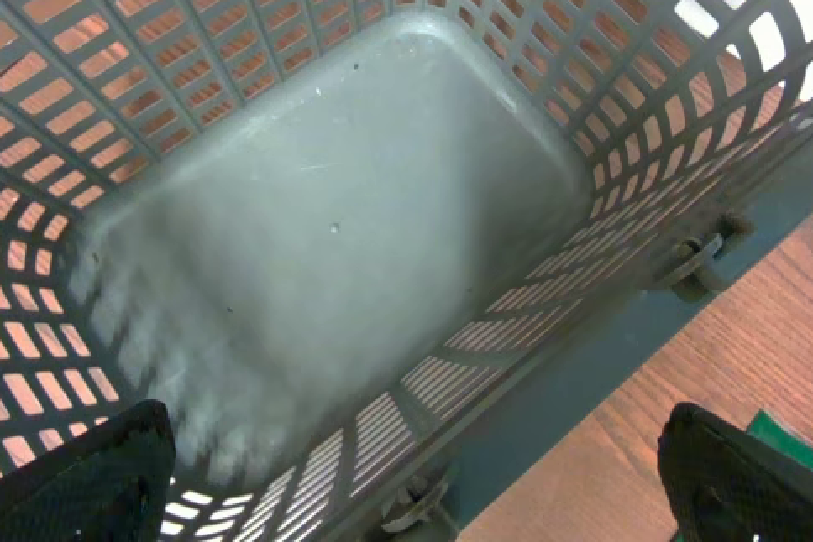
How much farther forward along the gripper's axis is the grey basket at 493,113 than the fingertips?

14.0 inches.

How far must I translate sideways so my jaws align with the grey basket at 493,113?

2.5 inches right.

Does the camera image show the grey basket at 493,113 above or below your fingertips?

Above.

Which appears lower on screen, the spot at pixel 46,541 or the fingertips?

The spot at pixel 46,541.

